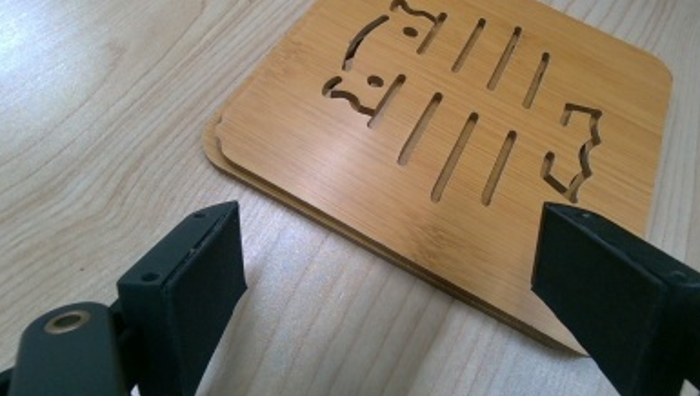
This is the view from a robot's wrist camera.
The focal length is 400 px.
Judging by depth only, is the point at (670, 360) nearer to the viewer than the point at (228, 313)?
Yes
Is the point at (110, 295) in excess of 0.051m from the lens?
Yes
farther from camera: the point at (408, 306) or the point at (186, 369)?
point at (408, 306)
